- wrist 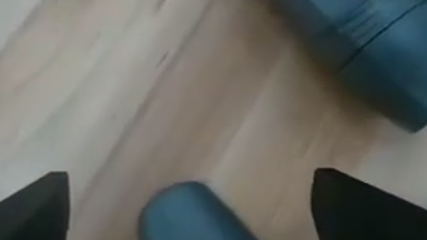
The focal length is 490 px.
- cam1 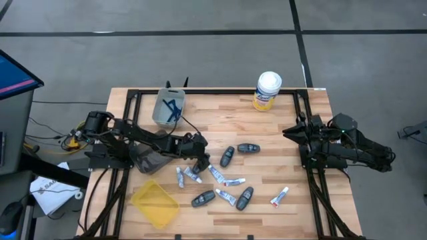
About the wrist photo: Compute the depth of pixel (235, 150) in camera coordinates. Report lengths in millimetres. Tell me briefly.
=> Roughly 175 mm from the viewpoint.
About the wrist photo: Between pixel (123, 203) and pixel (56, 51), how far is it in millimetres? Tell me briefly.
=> approx 60 mm
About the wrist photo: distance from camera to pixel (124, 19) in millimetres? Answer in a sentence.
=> It's roughly 181 mm from the lens.
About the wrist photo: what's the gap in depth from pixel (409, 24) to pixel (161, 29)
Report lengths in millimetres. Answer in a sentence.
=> It's 26 mm farther away.
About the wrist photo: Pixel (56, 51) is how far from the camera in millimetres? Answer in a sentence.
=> The depth is 171 mm.
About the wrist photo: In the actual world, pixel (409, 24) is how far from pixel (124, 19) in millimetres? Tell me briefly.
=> approx 97 mm
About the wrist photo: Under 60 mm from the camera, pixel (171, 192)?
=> no
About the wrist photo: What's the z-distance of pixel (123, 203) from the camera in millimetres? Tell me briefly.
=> Looks like 162 mm.
